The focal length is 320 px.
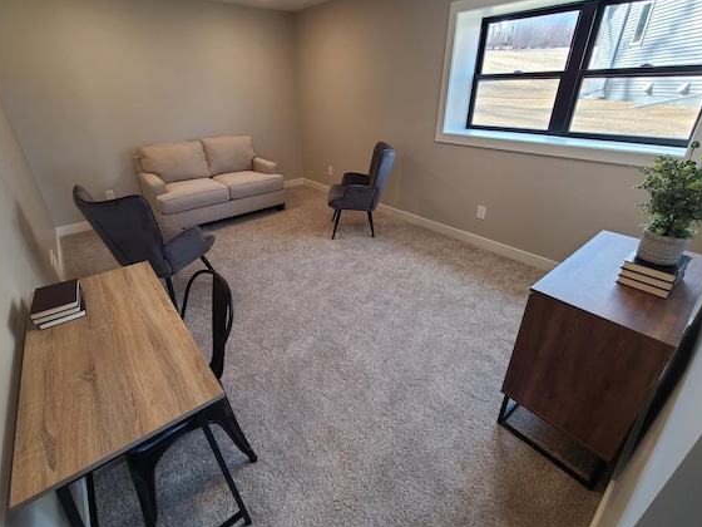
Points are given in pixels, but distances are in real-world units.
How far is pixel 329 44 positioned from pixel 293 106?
3.50 feet

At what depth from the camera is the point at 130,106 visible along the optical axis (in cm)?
343

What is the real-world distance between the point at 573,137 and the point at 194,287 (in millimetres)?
3342

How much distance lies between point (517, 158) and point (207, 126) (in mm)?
3643

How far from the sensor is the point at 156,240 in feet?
6.85

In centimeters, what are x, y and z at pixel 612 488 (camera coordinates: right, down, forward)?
(95, 82, 127)

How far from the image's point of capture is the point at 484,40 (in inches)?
113

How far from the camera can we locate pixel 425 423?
1.61 meters

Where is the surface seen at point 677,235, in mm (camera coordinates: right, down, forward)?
(1162, -106, 1212)

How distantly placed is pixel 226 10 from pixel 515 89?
11.2ft

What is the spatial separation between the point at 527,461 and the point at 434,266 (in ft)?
5.56

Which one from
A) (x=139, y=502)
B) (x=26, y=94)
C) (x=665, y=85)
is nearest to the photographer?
(x=139, y=502)

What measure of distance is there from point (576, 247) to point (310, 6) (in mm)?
4090

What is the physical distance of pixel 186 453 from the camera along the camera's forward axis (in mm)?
1435

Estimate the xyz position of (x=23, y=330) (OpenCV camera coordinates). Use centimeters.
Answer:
(-132, 27, 122)

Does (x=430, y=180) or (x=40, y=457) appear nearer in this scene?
(x=40, y=457)

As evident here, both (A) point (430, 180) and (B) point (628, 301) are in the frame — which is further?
(A) point (430, 180)

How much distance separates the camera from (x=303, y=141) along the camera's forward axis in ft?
16.1

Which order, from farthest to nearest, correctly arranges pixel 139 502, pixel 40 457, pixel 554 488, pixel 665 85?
pixel 665 85 → pixel 554 488 → pixel 139 502 → pixel 40 457

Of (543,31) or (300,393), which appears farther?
(543,31)

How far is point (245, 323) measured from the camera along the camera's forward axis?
220 centimetres

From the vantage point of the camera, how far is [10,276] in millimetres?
1281

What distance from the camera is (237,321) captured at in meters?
2.21
